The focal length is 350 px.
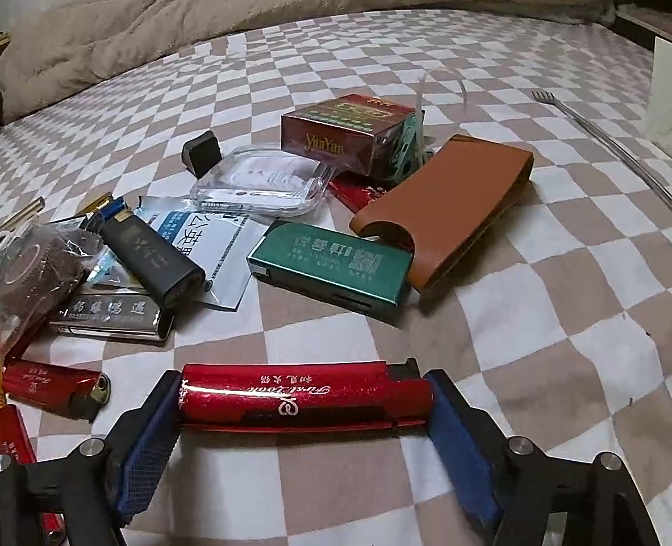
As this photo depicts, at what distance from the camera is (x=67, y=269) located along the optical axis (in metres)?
0.143

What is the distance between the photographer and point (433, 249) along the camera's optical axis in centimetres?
12.9

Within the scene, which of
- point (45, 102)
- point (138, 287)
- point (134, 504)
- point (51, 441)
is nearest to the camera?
point (134, 504)

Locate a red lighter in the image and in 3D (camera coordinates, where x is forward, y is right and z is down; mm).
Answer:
[303,397], at (98, -9, 37)

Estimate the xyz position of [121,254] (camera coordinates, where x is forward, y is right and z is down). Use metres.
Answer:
(0.149, -0.105, -0.010)

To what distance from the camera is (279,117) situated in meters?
0.280

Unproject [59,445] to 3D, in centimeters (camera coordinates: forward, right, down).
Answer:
(10.2, -11.8, 7.4)

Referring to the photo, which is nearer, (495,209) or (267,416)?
(267,416)

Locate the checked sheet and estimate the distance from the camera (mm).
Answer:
(558, 324), 116 mm

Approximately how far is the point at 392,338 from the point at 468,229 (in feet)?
0.171

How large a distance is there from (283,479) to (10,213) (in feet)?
1.420

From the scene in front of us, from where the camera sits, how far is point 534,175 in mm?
186

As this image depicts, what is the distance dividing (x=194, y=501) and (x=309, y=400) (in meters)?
0.052

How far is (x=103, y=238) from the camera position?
6.25 inches

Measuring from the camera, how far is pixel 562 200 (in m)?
0.168

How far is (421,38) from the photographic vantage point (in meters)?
0.460

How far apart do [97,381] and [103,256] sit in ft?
0.272

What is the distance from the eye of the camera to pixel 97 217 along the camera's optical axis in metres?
0.183

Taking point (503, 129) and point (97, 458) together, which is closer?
point (97, 458)
